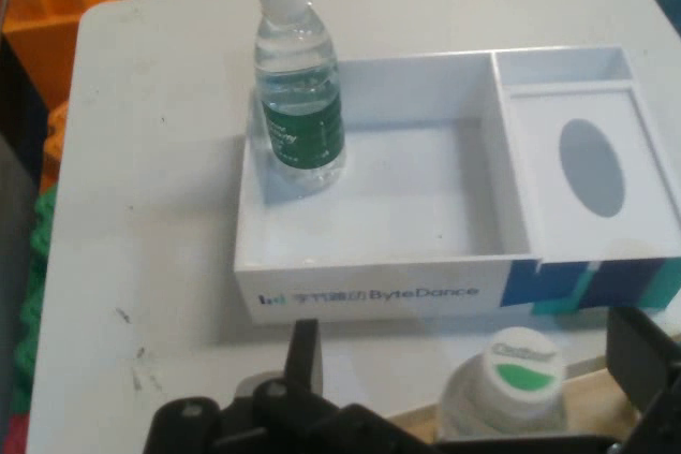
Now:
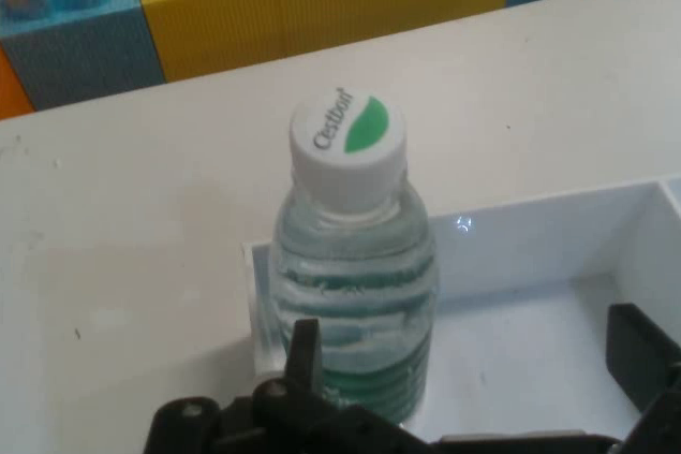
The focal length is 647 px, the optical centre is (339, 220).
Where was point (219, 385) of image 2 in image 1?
[236, 152]
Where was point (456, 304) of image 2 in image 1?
[380, 126]
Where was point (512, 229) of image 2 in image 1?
[407, 75]
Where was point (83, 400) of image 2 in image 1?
[162, 150]
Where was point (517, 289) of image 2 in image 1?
[419, 122]
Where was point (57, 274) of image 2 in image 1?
[154, 88]
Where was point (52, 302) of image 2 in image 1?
[149, 102]
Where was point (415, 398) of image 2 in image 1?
[332, 152]
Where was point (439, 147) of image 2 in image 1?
[399, 39]
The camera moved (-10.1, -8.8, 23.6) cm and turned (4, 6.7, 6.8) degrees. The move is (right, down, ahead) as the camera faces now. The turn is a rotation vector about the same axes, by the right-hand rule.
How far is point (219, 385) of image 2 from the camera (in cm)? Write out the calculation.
In image 1: (236, 152)
Lens distortion: small
With the camera's turn undone = (236, 152) rotated by (-4, -6.7, -6.8) degrees = (152, 214)
Disparity in y = 214 - 385 = -171 px
Pixels from centre = 214 - 220 = -6 px
Depth = (focal length × move down - pixels from centre × move ahead) / disparity = (647 × (-8.8) - (-6) × 23.6) / (-171) = (-5693.6 - (-141.6)) / (-171) = -5552 / (-171) = 32.5 cm
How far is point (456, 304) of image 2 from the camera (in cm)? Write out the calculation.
In image 1: (380, 126)
Lens distortion: small
With the camera's turn undone = (380, 126) rotated by (-4, -6.7, -6.8) degrees = (296, 172)
Disparity in x = 296 - 456 = -160 px
Pixels from centre = 296 - 339 = -43 px
Depth = (focal length × move right - pixels from centre × move ahead) / disparity = (647 × (-10.1) - (-43) × 23.6) / (-160) = (-6534.7 - (-1014.8)) / (-160) = -5519.9 / (-160) = 34.5 cm
